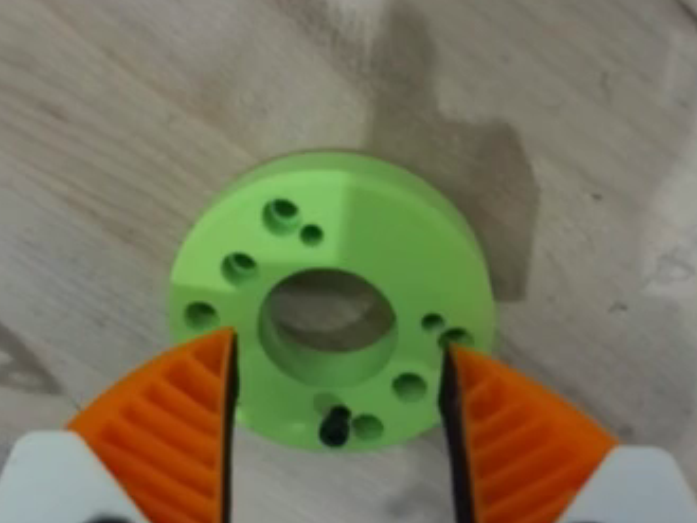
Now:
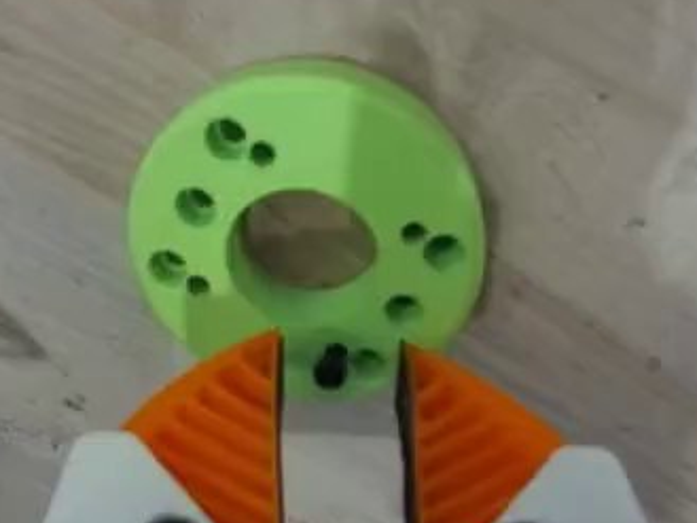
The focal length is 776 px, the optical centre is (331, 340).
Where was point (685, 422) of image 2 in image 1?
hidden
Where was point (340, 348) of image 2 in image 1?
[344, 410]
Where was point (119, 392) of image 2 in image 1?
hidden
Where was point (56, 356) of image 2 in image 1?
[71, 392]
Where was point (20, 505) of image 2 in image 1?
out of view
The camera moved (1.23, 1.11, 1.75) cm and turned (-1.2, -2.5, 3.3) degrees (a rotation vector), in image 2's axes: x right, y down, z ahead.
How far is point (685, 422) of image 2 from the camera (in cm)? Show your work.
Same point in image 1: hidden, so can't triangulate
Depth by eye ≈ 22.9 cm
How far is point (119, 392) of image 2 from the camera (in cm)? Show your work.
Same point in image 1: hidden, so can't triangulate
Depth by eye ≈ 24.4 cm
